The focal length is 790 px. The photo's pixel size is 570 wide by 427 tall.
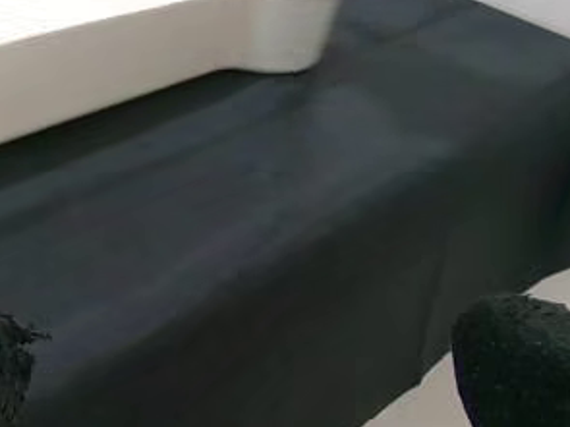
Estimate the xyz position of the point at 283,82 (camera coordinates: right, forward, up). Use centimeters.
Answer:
(-0.2, 36.6, 5.9)

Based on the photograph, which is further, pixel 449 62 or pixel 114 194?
pixel 449 62

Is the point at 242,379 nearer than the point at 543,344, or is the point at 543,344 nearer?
the point at 543,344

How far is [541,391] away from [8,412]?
2.44 inches

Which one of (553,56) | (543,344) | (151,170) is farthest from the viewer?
(553,56)

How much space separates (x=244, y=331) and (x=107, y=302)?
50 millimetres

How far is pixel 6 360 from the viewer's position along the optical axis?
0.294 ft

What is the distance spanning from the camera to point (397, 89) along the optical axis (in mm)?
380

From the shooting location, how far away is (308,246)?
0.273 m

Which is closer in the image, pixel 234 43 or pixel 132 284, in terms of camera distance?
pixel 132 284

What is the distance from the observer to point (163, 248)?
0.821 feet

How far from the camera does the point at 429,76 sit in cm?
39.7

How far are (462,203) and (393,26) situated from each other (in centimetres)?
13.1

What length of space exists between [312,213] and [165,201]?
2.06 inches

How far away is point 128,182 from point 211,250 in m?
0.044

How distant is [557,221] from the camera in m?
0.458

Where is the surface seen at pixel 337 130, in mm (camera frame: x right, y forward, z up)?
(21, 338, 34)

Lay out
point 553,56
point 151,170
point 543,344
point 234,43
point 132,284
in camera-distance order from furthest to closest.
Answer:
point 553,56 > point 234,43 > point 151,170 > point 132,284 > point 543,344

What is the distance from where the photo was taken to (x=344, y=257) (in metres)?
0.292

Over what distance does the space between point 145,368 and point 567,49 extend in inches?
12.92

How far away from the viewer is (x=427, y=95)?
1.244 feet

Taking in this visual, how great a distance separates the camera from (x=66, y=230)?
0.810ft

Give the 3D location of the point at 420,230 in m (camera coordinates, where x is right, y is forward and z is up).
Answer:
(0.054, 0.333, -0.008)
